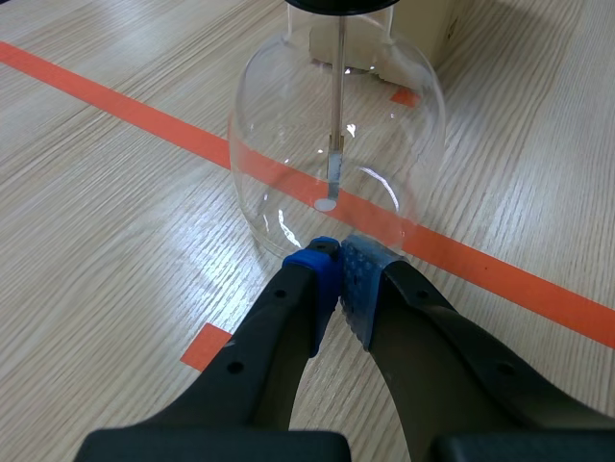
Estimate how far from the lens the surface at (514, 346) is.
1. 11.8 centimetres 2. 33.2 centimetres 3. 16.6 centimetres 4. 23.5 centimetres

3

Estimate how far from the lens the surface at (337, 373) is.
1. 16.1 centimetres 2. 7.6 centimetres

1

Estimate how far from the lens the surface at (73, 165) is.
1. 45.1 centimetres 2. 181.4 centimetres 3. 90.5 centimetres 4. 22.5 centimetres

4

Estimate how far from the lens the surface at (174, 346) is.
1. 16.7 centimetres 2. 7.9 centimetres

1

Estimate how far from the lens the surface at (548, 180) is.
1. 35.1 centimetres 2. 22.2 centimetres 3. 14.0 centimetres

2

Estimate how far from the lens the surface at (486, 16) is.
1. 11.4 centimetres 2. 19.2 centimetres 3. 32.5 centimetres

3

is the surface at (261, 167) closer than 50 centimetres to the camera
1. No 2. Yes

2

